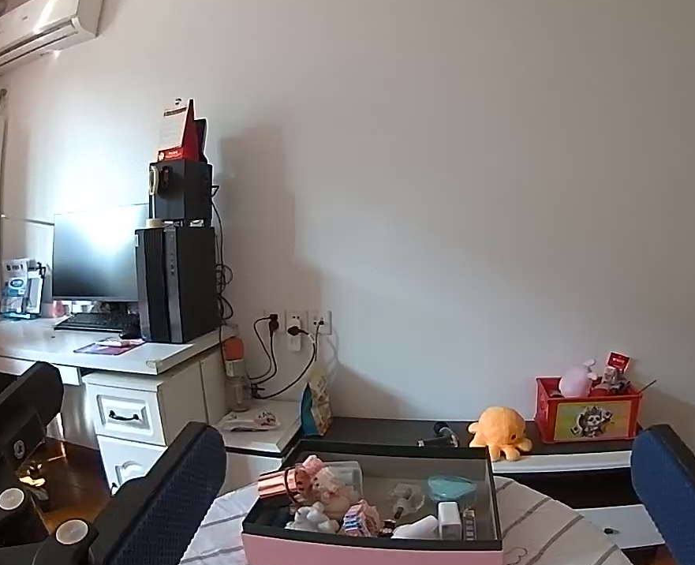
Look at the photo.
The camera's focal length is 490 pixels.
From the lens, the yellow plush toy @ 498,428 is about 4.4 feet away.
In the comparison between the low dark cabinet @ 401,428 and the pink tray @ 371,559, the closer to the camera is the pink tray.
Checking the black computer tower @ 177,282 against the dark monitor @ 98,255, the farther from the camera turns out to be the dark monitor.
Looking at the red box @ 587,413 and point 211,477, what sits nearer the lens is point 211,477.
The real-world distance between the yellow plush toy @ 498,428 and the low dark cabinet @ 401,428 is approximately 1.2 feet.
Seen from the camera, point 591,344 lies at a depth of 5.1 feet.
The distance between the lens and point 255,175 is 5.7 feet.
